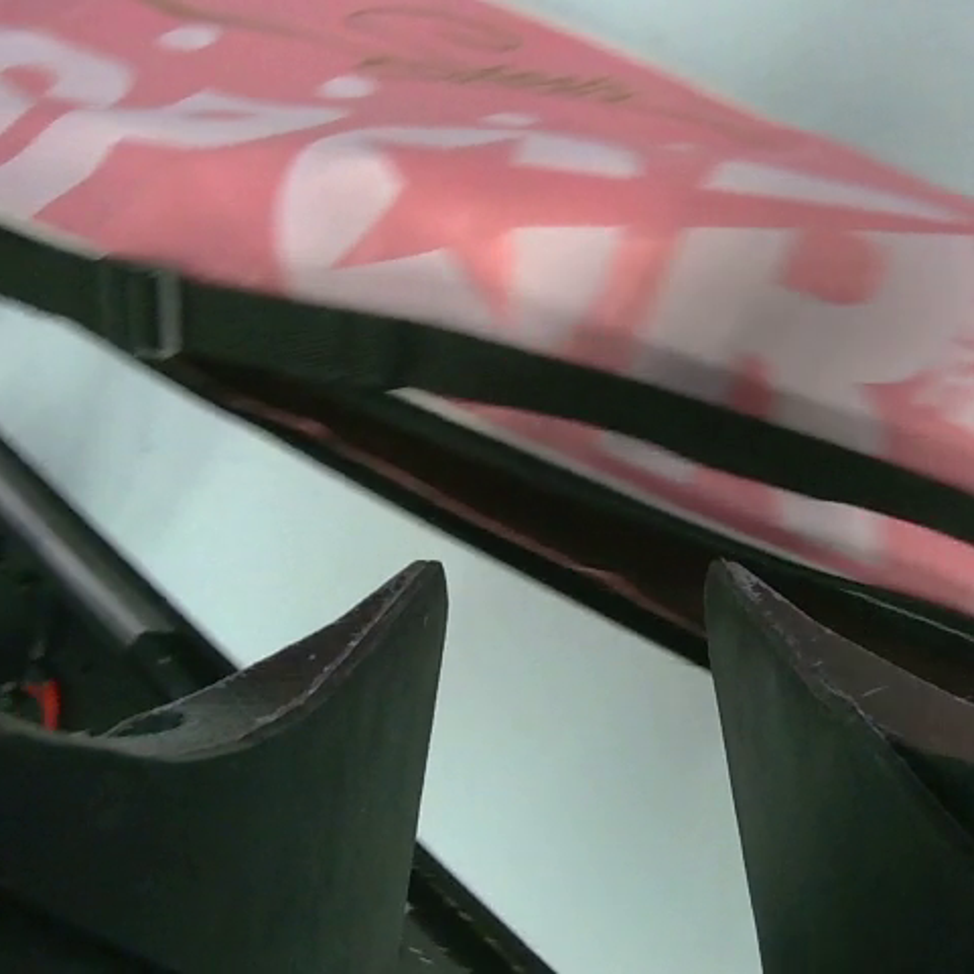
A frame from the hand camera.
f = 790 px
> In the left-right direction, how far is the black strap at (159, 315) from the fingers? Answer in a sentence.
With respect to the gripper tips, the lateral displacement of the black strap at (159, 315) is 114 mm to the left.
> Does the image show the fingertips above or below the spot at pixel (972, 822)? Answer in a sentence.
The fingertips appear above the spot at pixel (972, 822) in the image.
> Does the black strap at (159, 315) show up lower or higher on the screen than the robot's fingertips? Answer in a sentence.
The black strap at (159, 315) is higher in the photo.
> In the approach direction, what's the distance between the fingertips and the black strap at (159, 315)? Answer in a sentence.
To be level with the black strap at (159, 315), the gripper must still advance 92 mm.
